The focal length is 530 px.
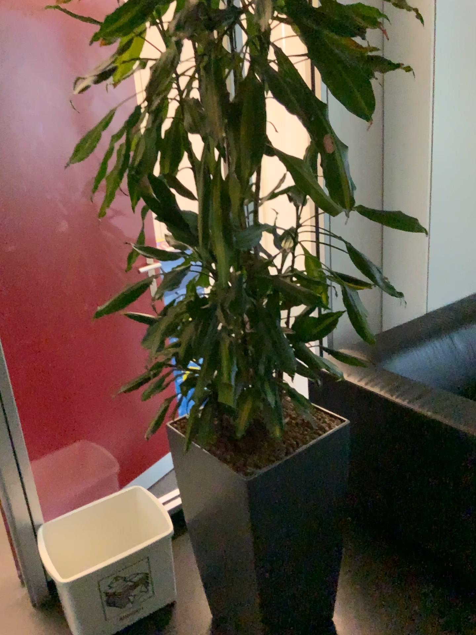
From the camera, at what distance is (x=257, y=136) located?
3.04 feet

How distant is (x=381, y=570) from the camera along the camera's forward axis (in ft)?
6.33

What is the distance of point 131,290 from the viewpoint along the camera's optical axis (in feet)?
3.67

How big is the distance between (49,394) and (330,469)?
1.09 metres

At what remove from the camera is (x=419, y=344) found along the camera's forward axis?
2.31 m

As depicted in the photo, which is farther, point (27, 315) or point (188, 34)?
point (27, 315)

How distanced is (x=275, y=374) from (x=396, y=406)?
0.68 m

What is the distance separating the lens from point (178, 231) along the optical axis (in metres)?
1.28

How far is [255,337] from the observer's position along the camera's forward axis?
118cm

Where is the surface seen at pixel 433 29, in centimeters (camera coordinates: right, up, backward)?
(86, 122, -230)

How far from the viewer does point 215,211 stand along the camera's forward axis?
106 cm

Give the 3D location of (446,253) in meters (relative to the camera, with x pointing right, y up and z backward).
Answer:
(1.01, 0.28, -2.56)

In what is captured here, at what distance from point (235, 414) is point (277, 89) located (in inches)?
30.4

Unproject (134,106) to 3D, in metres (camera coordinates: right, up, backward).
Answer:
(-0.24, 0.47, -1.22)

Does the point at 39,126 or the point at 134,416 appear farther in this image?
the point at 134,416

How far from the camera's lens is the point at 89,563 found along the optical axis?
1.95m

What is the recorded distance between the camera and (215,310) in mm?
1168

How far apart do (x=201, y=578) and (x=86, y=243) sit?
4.22 feet

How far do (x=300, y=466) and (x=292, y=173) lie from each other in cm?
77

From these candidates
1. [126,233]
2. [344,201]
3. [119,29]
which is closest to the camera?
[344,201]

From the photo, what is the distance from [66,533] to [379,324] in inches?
65.8

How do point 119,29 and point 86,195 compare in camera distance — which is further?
point 86,195

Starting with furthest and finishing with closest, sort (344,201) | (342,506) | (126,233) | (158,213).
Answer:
(126,233) > (342,506) > (158,213) > (344,201)
